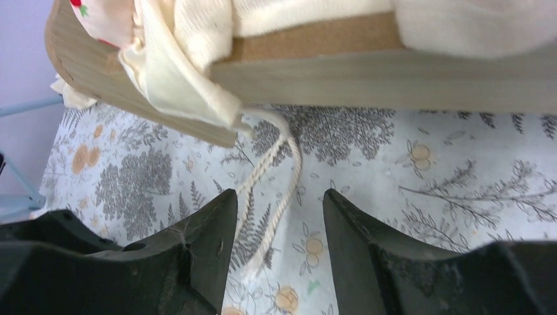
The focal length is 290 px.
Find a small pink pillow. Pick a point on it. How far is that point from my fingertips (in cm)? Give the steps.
Where the fingertips would meet: at (279, 195), depth ≈ 14.9 cm
Small pink pillow: at (105, 16), depth ≈ 11.4 cm
Forward = object depth - fingertip depth = 11.4 - 14.9 = -3.5 cm
Right of the fingertips ≈ -7.1 cm
Down from the fingertips ≈ -7.7 cm
Total distance = √(forward² + right² + down²) = √((-3.5)² + (-7.1)² + (-7.7)²) = 11.0 cm
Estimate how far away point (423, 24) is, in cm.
6.6
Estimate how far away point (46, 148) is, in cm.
50.2
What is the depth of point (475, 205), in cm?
15.7
